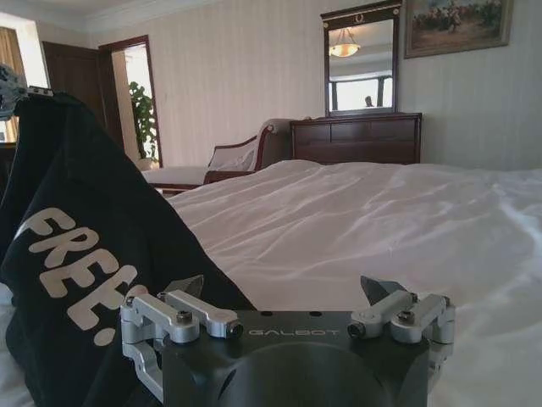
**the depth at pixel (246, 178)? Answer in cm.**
117.0

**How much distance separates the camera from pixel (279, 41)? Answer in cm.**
346.5

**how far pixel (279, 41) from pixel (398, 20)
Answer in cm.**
116.7

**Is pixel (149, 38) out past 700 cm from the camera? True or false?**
false

